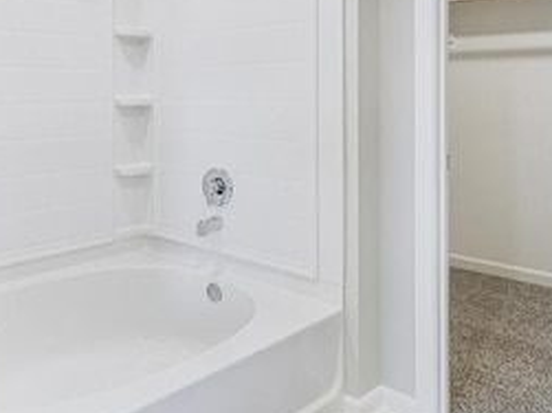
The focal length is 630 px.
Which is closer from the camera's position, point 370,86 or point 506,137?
point 370,86

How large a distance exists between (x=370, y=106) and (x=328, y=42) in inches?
11.4

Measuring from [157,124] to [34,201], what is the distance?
76cm

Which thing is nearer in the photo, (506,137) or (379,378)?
(379,378)

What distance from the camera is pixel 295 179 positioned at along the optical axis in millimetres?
2615

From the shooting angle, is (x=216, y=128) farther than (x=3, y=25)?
Yes

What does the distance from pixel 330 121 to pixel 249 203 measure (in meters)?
0.51

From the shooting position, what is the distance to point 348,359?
2.55 metres

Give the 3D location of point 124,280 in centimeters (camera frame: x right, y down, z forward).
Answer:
(-70, 34, 283)

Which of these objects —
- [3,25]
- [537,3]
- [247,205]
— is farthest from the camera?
[537,3]

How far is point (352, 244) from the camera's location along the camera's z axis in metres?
2.52

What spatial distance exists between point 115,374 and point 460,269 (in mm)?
2983

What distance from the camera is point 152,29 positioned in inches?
116

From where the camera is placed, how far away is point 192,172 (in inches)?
115

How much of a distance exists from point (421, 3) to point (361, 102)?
392mm

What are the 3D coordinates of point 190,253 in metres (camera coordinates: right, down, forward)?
(-0.42, 0.23, 2.99)

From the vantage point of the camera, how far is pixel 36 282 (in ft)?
8.34

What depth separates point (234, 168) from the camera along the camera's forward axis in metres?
2.78

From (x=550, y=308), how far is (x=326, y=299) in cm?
205

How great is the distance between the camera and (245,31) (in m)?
2.68

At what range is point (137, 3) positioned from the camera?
295cm

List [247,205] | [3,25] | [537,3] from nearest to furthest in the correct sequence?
[3,25], [247,205], [537,3]

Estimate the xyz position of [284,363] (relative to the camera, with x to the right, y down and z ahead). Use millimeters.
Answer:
(12, 537, 2240)
